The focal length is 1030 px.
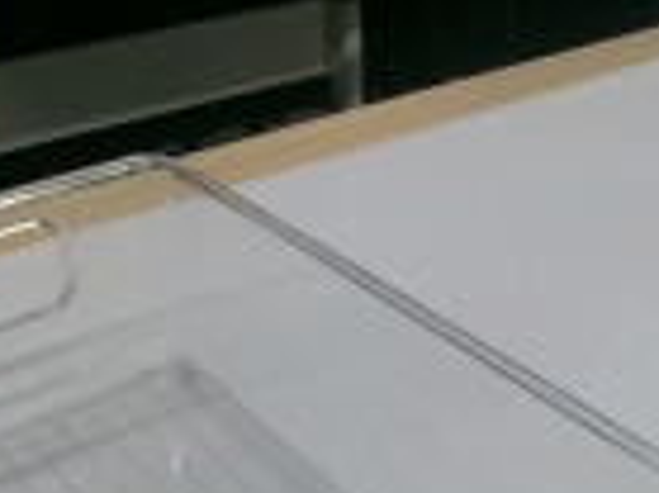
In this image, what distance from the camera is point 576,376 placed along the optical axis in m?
0.349

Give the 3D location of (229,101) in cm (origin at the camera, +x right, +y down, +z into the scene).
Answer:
(-22.1, -31.7, 232.7)

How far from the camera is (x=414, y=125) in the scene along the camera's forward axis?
2.045ft

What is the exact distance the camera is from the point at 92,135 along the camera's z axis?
82.37 inches

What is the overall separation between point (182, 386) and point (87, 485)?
5.7 centimetres

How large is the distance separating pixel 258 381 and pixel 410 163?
0.198 metres

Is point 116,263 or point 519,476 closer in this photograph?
point 519,476

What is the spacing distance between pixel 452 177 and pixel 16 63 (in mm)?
1458

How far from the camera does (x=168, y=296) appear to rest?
15.91 inches

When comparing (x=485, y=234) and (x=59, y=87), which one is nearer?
(x=485, y=234)

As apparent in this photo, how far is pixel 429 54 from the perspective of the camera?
237.6cm

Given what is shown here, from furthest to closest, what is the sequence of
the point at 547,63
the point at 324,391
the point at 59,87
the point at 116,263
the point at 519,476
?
the point at 59,87, the point at 547,63, the point at 116,263, the point at 324,391, the point at 519,476

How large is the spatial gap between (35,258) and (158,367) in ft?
0.367

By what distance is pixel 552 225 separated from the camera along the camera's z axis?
45.3cm

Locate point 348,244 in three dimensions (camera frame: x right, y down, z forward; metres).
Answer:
(0.008, 0.000, 0.445)

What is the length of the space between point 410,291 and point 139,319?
0.105 m

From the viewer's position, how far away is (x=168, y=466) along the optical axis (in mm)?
311

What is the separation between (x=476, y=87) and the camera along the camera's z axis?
0.674 meters

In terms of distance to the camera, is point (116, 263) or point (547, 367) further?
point (116, 263)

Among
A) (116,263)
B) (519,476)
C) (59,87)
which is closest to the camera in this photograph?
(519,476)

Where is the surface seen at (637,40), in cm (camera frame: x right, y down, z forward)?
(22.4, -14.9, 76.0)

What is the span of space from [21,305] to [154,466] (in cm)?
12.6

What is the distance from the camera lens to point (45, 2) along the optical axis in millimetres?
1803
